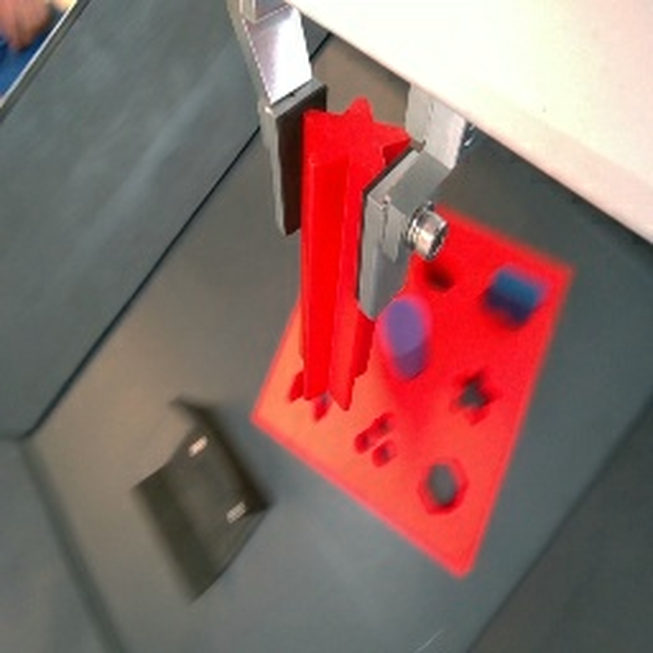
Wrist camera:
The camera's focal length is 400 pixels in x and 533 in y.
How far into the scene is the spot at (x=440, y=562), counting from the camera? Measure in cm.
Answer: Roughly 39.4 centimeters from the viewpoint.
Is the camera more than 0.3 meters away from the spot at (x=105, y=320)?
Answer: yes
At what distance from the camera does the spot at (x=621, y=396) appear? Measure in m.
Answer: It's roughly 0.380 meters from the lens.
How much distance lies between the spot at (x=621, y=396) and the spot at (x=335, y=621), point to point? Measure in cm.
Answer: 32.8 centimeters or so.
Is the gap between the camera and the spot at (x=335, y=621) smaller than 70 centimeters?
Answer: yes
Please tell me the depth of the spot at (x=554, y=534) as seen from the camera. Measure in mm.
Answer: The spot at (x=554, y=534) sits about 374 millimeters away.
